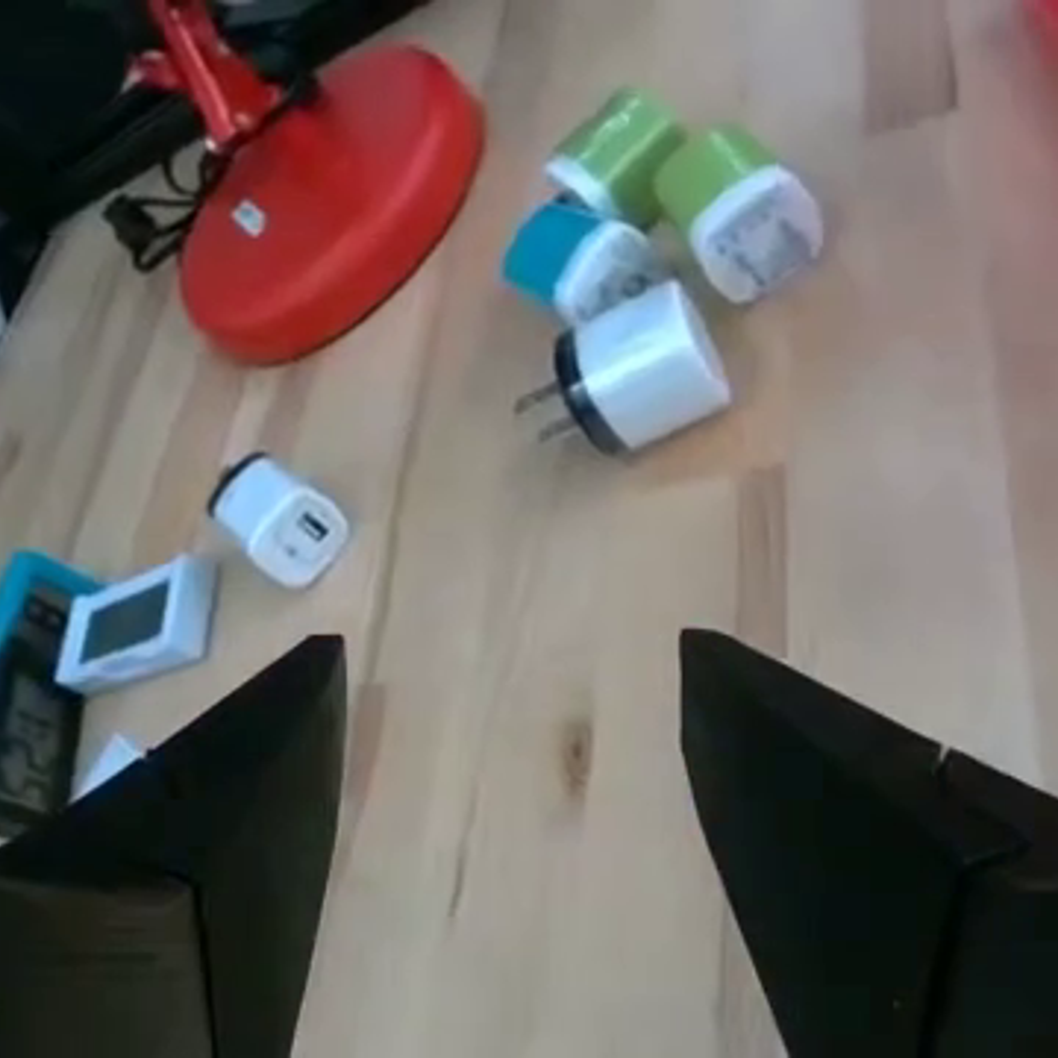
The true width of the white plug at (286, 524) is 0.03 m.
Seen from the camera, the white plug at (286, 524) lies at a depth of 0.29 m.
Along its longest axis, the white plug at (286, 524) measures 0.04 m.
